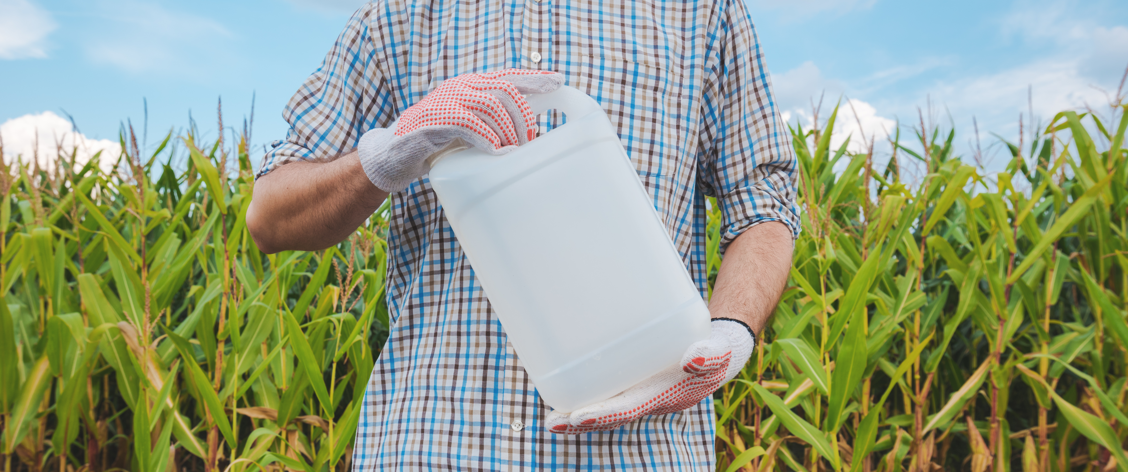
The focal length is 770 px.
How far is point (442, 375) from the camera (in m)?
0.97
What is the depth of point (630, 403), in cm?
78.3
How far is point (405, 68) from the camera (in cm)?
108.3
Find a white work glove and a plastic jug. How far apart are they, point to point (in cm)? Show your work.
White work glove: at (668, 384), depth ≈ 79.6 cm
Plastic jug: at (572, 255), depth ≈ 75.9 cm
Difference across the image ≈ 16.8 cm
Depth difference = 79.6 - 75.9 = 3.7 cm
Distance = sqrt(difference across the image^2 + depth difference^2) = sqrt(16.8^2 + 3.7^2) = 17.2 cm
